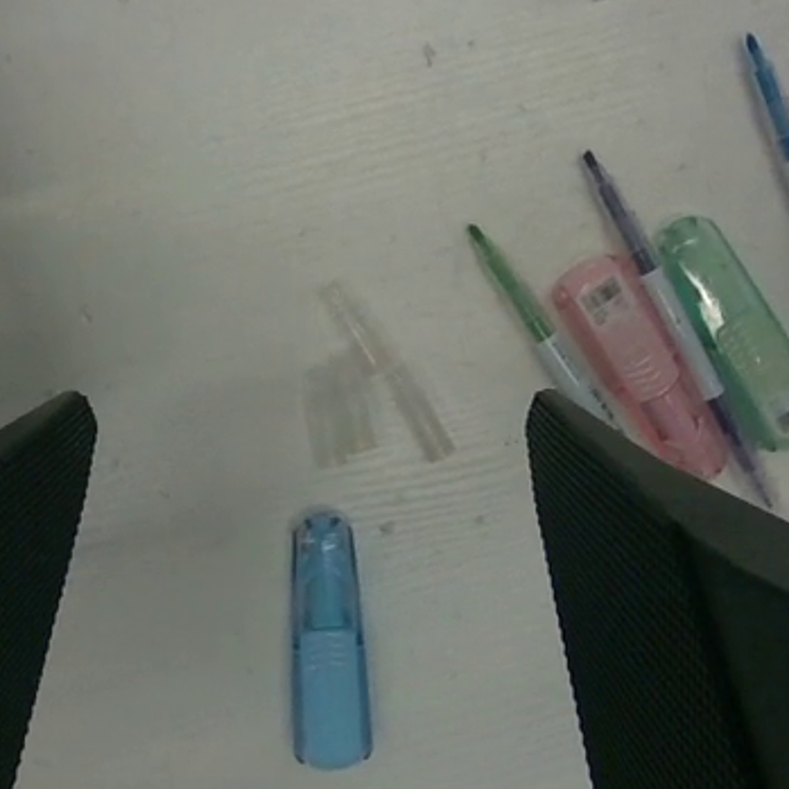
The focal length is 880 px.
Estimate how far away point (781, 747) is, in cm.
6.9
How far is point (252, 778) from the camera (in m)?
0.306
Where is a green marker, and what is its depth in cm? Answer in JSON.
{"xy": [516, 299], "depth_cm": 29.9}
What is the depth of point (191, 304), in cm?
29.7
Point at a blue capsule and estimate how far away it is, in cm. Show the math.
Pixel: (328, 672)
Edge pixels: (327, 511), (333, 769)
Apparent size = sqrt((333 - 327)**2 + (769 - 511)**2) = 258 px
True size ~ 8.6 cm
Distance from the camera = focal length * true size / apparent size = 880 * 8.6 / 258 = 29.3 cm
